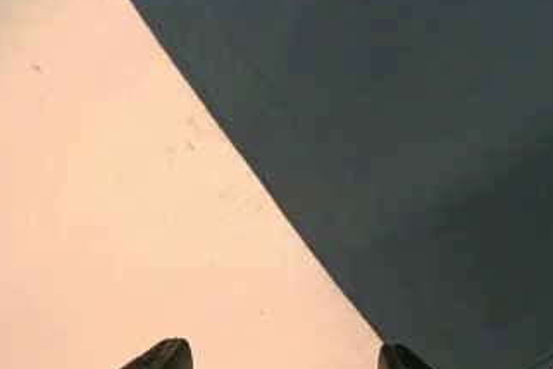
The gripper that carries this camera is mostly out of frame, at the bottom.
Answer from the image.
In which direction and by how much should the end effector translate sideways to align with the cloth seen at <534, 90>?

right by 9.0 cm

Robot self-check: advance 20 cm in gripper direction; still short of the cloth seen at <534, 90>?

no

